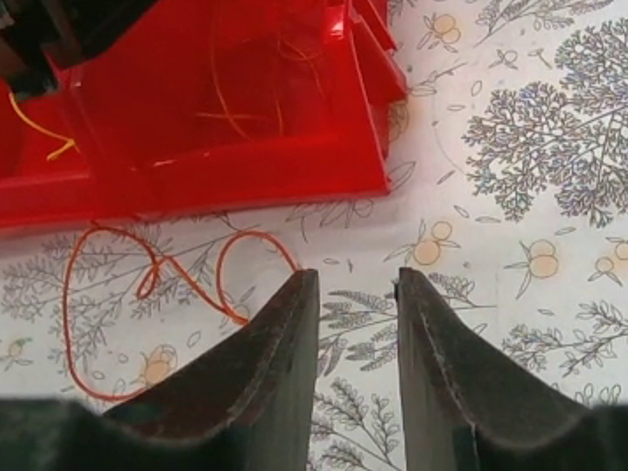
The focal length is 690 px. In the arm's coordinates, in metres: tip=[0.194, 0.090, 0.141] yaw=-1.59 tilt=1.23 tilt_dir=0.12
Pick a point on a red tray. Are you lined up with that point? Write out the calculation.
Red tray: at (247, 94)
Spot straight below the gripper: (488, 354)
Error right in the picture ≈ -0.111 m
Error up in the picture ≈ 0.131 m
Picture right, in the arm's axes = (cos(yaw), sin(yaw)) = (cos(-1.59), sin(-1.59)) = (-0.019, -1.000)
Picture up, in the arm's axes = (-sin(yaw), cos(yaw)) = (1.000, -0.019)
Move = error right * picture right + error up * picture up = -0.111 * (-0.019, -1.000) + 0.131 * (1.000, -0.019) = (0.133, 0.109) m
Goal = tip + move = (0.194, 0.090) + (0.133, 0.109) = (0.327, 0.199) m
Distance to move = sqrt(0.133^2 + 0.109^2) = 0.172 m
Lined up (within 0.02 m)? 0.172 >= 0.02, so no
